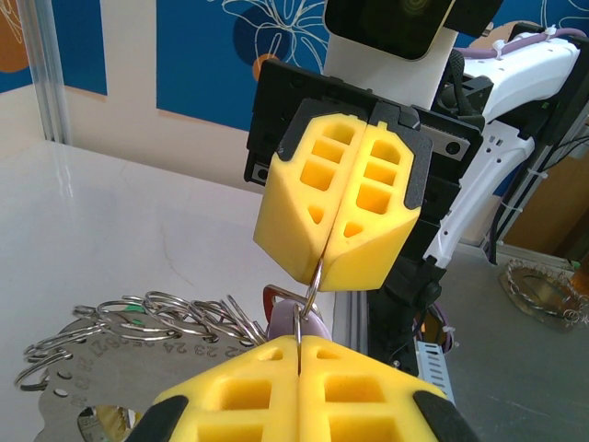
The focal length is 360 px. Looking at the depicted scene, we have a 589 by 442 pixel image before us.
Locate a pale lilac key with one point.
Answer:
(313,324)

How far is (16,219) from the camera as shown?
0.594m

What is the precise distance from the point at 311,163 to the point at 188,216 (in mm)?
615

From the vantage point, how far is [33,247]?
55.5cm

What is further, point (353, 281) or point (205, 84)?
point (205, 84)

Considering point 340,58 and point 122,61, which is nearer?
point 340,58

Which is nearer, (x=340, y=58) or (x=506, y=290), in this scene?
(x=340, y=58)

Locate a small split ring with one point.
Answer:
(315, 279)

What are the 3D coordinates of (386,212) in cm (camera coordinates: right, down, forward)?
(2.8, -0.3, 11.1)

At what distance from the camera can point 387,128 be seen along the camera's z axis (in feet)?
0.442

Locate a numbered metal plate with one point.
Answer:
[111,364]

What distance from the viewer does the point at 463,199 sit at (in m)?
0.456

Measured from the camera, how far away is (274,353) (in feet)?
0.270

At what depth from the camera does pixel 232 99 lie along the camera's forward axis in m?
0.742

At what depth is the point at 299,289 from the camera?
23.60 inches

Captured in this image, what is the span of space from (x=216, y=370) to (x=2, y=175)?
32.34 inches

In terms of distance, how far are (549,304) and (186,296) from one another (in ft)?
2.193

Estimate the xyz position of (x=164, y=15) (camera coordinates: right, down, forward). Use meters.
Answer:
(-0.247, -0.388, 0.678)

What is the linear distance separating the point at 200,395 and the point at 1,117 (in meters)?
0.871

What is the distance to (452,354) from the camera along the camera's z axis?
0.551 m
